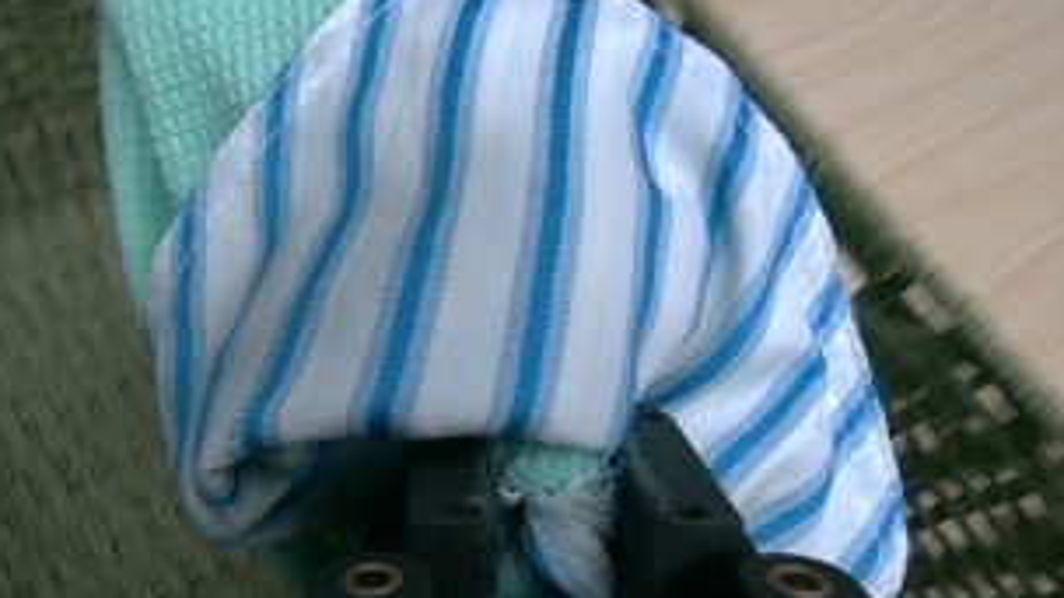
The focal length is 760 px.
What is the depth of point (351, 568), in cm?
7.2
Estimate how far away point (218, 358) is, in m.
0.095
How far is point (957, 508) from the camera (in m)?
0.198
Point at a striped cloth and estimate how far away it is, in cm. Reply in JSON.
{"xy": [495, 246], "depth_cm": 8.9}
